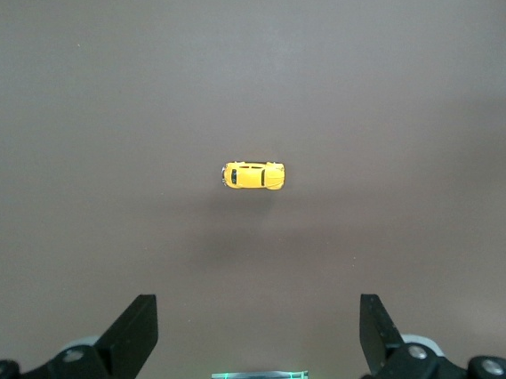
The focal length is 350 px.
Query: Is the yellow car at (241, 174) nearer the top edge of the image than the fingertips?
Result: Yes.
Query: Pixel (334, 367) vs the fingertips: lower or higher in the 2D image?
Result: Lower.
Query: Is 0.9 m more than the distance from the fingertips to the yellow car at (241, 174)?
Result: Yes.
